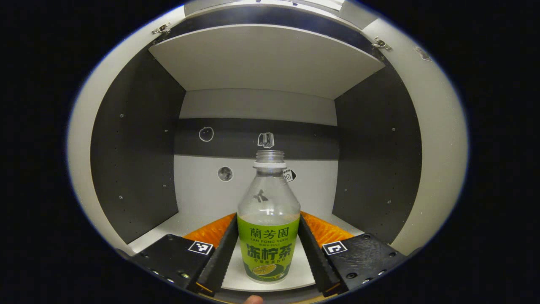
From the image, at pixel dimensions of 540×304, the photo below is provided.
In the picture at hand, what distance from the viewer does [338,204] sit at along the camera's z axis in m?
0.330

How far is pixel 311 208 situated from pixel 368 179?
184 mm

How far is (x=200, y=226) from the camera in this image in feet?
0.905

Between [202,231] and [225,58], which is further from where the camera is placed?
[225,58]

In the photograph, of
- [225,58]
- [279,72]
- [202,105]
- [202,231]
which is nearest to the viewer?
[202,231]

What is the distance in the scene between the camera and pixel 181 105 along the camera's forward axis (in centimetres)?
30.2

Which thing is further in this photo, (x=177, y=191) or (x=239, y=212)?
(x=177, y=191)

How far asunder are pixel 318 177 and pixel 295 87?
28.4cm

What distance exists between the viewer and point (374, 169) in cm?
21.5

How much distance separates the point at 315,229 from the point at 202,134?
1.039 feet

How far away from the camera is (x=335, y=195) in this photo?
1.148ft

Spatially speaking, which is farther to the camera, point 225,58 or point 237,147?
point 237,147

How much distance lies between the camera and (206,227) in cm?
10.0

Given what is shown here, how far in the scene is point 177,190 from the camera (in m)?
0.291

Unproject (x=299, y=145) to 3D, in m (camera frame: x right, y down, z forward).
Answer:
(0.077, -0.022, 0.333)

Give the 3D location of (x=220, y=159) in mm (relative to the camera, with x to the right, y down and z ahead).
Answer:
(-117, 16, 306)

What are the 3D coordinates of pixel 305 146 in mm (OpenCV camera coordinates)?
(93, -21, 335)

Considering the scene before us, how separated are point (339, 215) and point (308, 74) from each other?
0.433 meters

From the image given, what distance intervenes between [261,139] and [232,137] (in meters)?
0.070

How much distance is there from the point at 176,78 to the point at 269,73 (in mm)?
244

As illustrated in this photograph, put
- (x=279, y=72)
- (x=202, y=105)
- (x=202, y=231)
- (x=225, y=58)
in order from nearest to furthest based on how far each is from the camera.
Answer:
1. (x=202, y=231)
2. (x=225, y=58)
3. (x=279, y=72)
4. (x=202, y=105)

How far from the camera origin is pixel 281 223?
3.96 inches

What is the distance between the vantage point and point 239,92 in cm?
31.8
